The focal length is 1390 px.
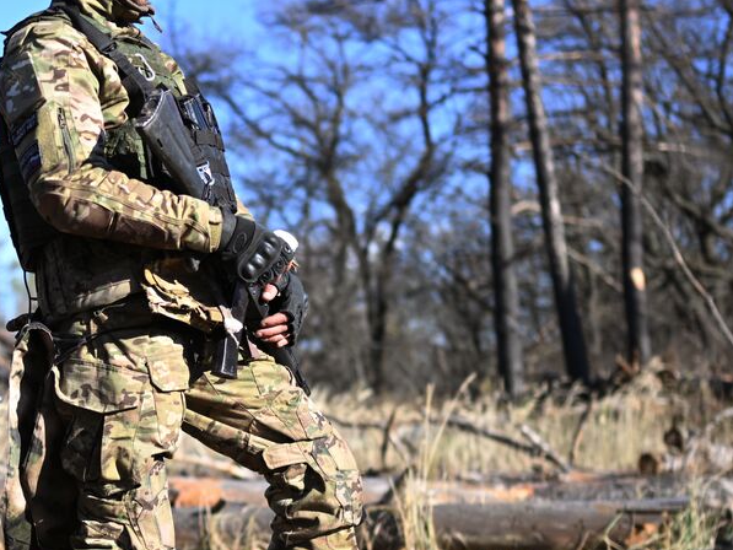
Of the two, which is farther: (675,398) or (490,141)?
(490,141)

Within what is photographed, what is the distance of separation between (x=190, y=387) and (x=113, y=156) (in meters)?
0.71

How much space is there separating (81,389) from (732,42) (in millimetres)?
21494

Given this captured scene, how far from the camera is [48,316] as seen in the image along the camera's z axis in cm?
389

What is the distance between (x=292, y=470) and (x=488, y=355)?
2490 centimetres

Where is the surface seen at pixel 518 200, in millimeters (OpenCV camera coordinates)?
(2098, -1031, 19838)

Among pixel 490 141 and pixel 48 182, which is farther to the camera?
pixel 490 141

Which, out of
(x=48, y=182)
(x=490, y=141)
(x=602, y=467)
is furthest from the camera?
(x=490, y=141)

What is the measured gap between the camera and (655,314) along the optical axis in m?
27.7

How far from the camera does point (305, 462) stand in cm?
407

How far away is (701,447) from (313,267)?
2081 centimetres

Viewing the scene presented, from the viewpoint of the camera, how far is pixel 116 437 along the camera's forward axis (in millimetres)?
3716

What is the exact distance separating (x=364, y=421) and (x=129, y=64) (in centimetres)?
519

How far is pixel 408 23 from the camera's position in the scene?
2448 centimetres

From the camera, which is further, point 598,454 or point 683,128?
point 683,128

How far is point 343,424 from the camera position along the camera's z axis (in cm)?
897

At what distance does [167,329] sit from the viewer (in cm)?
392

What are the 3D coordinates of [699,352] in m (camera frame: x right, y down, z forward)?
(4.64, 1.11, 20.21)

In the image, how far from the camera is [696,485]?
23.8ft

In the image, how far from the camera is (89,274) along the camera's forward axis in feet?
12.6

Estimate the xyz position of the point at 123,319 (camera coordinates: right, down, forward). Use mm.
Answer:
(-678, 125, 3834)

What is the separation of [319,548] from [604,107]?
66.9ft

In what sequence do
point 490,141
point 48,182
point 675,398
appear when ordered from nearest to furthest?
1. point 48,182
2. point 675,398
3. point 490,141
